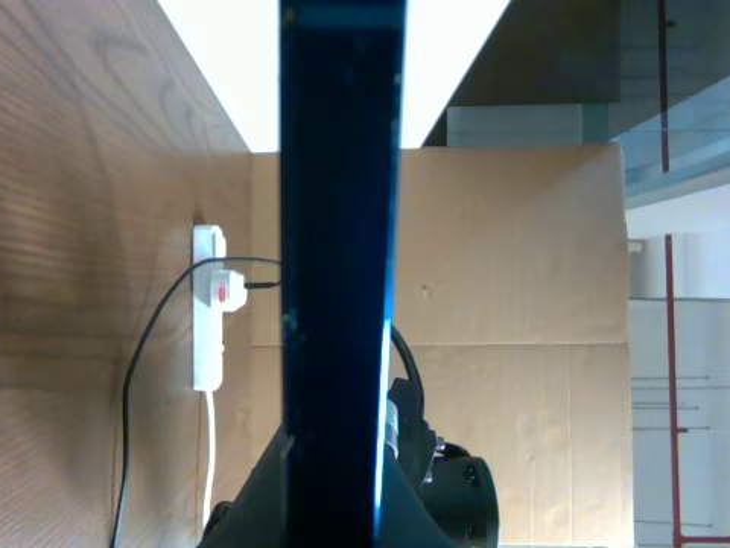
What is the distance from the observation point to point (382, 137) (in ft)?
0.160

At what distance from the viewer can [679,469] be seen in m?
3.059

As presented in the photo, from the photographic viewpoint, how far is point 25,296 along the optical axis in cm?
26.6

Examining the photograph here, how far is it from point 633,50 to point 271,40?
3.159 m

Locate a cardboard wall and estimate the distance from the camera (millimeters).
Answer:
(528, 305), 1019 millimeters

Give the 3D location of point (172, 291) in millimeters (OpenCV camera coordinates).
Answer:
(-208, 19, 521)

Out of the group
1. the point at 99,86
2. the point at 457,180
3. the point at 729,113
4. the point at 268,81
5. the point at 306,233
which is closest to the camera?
the point at 306,233

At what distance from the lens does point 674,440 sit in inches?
120.16

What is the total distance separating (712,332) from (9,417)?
11.816ft

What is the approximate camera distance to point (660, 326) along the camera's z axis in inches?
120.41

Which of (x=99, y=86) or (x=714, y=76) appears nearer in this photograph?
(x=99, y=86)

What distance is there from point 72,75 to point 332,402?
0.358m

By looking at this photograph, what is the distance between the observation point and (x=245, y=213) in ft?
3.189

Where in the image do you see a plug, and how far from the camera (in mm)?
(228, 286), 581 mm

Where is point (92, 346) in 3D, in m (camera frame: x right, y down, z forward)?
(-0.198, 0.052, 0.344)

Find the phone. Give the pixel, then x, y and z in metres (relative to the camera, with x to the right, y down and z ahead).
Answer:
(344, 229), at (-0.002, -0.005, 0.051)

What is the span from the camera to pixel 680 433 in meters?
3.056

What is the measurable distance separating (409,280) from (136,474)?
68.3 cm

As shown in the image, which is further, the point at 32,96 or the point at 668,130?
the point at 668,130

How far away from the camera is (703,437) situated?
10.046 ft
